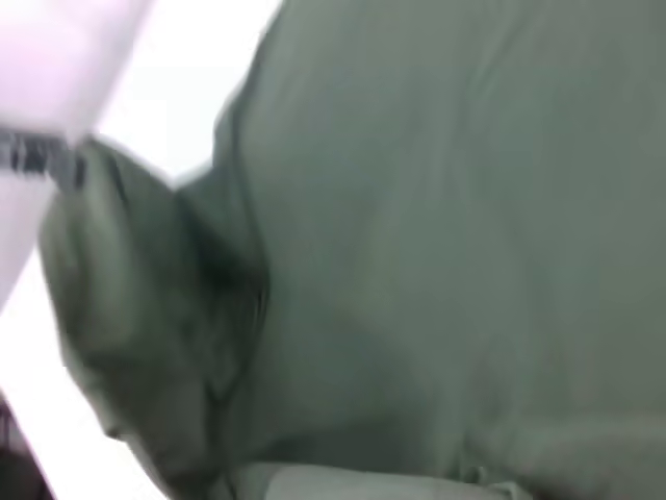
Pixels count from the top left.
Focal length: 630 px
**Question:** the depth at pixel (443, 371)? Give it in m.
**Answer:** 0.323 metres

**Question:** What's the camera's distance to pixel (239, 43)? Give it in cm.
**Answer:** 58.3 centimetres

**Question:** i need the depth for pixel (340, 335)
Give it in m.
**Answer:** 0.375 metres

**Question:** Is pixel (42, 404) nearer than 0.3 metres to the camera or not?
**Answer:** no

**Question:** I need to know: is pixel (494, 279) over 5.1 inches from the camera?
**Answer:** yes

